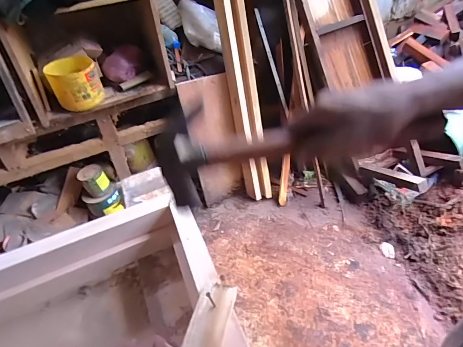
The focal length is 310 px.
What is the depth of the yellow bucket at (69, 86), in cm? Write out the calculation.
Endpoints: (63, 57), (89, 110)
Physical size ≈ 22.7 cm
Apparent size = √((89 − 63)² + (110 − 57)²) = 59 px
Depth = focal length × physical size / apparent size = 310 × 22.7 / 59 = 119.3 cm
